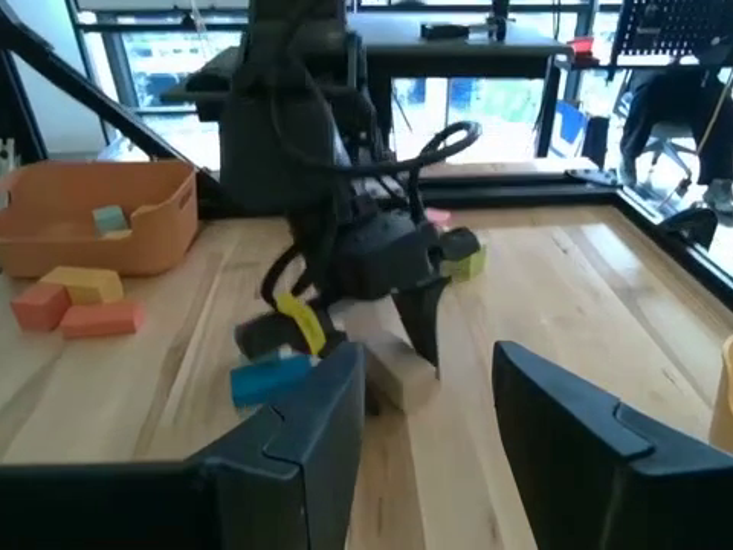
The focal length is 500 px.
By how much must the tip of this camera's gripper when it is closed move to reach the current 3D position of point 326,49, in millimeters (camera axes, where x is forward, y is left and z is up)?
(200, 40, 158)

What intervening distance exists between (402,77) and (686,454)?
971mm

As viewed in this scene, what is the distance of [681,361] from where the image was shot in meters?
0.398

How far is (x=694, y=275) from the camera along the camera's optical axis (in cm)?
50.3

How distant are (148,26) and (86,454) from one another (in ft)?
10.288

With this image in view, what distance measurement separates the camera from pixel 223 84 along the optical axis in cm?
96.5

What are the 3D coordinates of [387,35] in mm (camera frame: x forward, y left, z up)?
(990, -42, 475)

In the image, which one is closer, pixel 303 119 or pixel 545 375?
pixel 545 375

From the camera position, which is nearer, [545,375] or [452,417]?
[545,375]

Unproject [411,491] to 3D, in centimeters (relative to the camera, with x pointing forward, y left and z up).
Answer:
(30.6, -2.8, -13.3)

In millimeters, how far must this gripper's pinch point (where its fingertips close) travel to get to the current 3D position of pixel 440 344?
320

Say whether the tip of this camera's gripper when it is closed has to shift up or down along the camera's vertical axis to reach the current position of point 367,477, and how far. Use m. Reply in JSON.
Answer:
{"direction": "down", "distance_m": 0.109}

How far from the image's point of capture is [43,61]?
21.00 inches

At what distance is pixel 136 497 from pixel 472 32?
1072mm

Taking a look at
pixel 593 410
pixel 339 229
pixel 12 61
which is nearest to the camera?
pixel 593 410

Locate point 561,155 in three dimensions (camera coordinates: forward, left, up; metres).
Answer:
(2.613, -1.042, 0.639)

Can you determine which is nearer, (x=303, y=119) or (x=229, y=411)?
(x=303, y=119)

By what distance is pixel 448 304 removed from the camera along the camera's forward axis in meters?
0.471

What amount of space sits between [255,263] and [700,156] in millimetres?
2751

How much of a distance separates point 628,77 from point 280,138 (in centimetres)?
308.3

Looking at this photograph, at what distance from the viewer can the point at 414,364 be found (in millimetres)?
362

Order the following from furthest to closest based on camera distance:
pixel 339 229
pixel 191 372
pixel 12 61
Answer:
pixel 12 61, pixel 191 372, pixel 339 229

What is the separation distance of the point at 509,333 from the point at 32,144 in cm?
55.8

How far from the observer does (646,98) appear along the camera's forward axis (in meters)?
2.513

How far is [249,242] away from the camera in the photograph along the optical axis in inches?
22.91

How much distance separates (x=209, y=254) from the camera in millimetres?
559

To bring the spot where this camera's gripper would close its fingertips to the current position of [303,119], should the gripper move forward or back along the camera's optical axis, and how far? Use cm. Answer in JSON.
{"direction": "forward", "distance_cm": 14.0}
